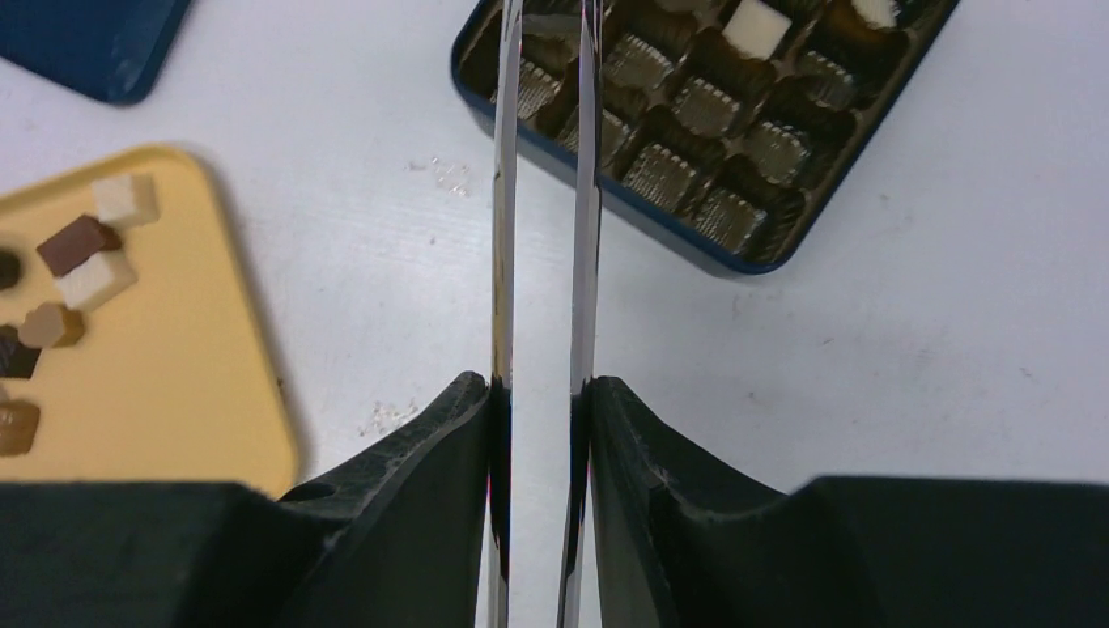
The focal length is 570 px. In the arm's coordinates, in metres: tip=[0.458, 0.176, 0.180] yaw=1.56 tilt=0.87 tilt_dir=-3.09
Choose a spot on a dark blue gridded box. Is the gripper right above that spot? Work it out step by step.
Dark blue gridded box: at (736, 131)
Spot straight below the gripper: (565, 345)
Offset right in the image: about 0.085 m
Offset up in the image: about 0.106 m
Image right, in the arm's axes = (cos(yaw), sin(yaw)) = (cos(1.56), sin(1.56)) = (0.011, 1.000)
Image up, in the arm's axes = (-sin(yaw), cos(yaw)) = (-1.000, 0.011)
Move = offset right * image right + offset up * image up = 0.085 * (0.011, 1.000) + 0.106 * (-1.000, 0.011) = (-0.105, 0.086) m
Goal = tip + move = (0.458, 0.176) + (-0.105, 0.086) = (0.353, 0.262) m
Distance to move = sqrt((-0.105)^2 + 0.086^2) = 0.136 m
Lined up (within 0.02 m)? 0.136 >= 0.02, so no
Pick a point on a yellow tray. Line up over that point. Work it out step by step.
Yellow tray: at (156, 398)
Spot straight below the gripper: (565, 345)
Offset right in the image: about -0.240 m
Offset up in the image: about -0.032 m
Image right, in the arm's axes = (cos(yaw), sin(yaw)) = (cos(1.56), sin(1.56)) = (0.011, 1.000)
Image up, in the arm's axes = (-sin(yaw), cos(yaw)) = (-1.000, 0.011)
Move = offset right * image right + offset up * image up = -0.240 * (0.011, 1.000) + (-0.032) * (-1.000, 0.011) = (0.029, -0.240) m
Goal = tip + move = (0.458, 0.176) + (0.029, -0.240) = (0.487, -0.064) m
Distance to move = sqrt(0.029^2 + (-0.240)^2) = 0.242 m
Lined up to begin with (within 0.02 m)? 0.242 >= 0.02, so no
